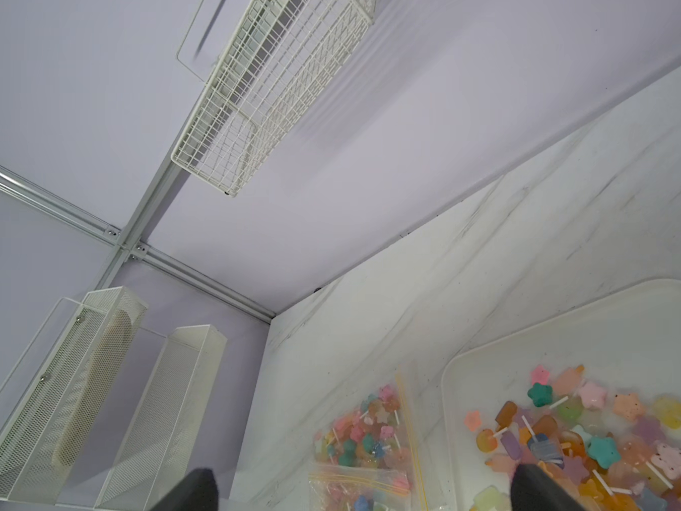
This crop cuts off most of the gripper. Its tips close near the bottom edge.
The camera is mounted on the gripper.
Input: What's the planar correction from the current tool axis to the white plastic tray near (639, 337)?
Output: Right: 26 cm / down: 9 cm
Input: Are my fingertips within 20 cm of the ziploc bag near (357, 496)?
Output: No
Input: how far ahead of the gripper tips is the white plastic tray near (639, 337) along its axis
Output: 21 cm
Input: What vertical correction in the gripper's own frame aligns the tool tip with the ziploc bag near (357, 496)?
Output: Down: 35 cm
